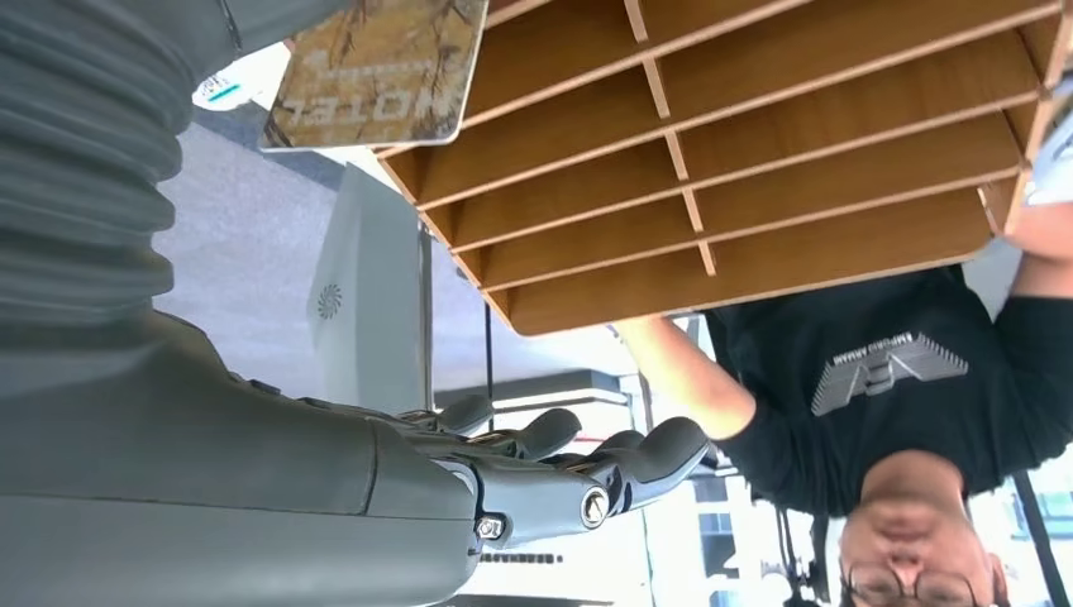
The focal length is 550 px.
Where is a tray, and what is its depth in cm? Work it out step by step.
Pixel: (761, 153)
Opposite edges: (385, 168), (1029, 168)
Size in the image = 1029 - 385 = 644 px
Actual size: about 20.8 cm
Distance from the camera = focal length * actual size / size in the image = 550 * 20.8 / 644 = 17.8 cm
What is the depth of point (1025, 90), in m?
0.150
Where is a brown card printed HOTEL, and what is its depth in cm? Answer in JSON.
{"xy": [378, 62], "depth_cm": 13.3}
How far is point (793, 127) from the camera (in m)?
0.177
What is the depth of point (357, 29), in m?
0.139
